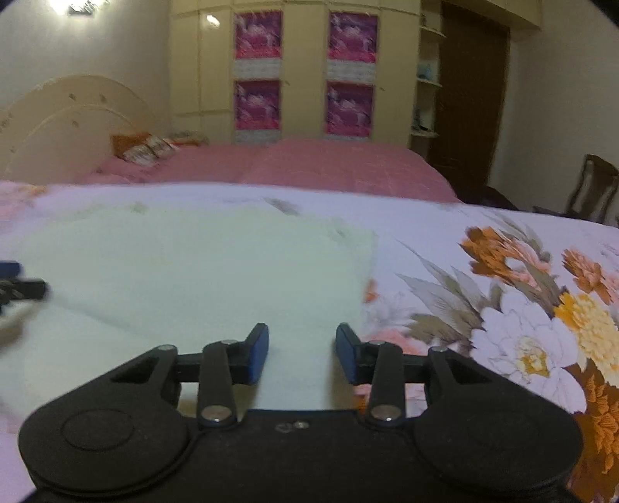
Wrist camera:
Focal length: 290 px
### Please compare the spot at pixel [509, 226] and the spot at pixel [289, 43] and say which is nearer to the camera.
The spot at pixel [509, 226].

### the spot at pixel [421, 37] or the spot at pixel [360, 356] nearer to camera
The spot at pixel [360, 356].

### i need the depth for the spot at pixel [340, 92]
About 2.015 m.

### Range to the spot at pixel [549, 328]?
About 0.166 m.

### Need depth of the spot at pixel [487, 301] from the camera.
About 0.194 m.

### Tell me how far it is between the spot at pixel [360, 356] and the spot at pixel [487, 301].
About 0.157 m.

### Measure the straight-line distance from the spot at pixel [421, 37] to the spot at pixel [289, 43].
About 1.183 m.

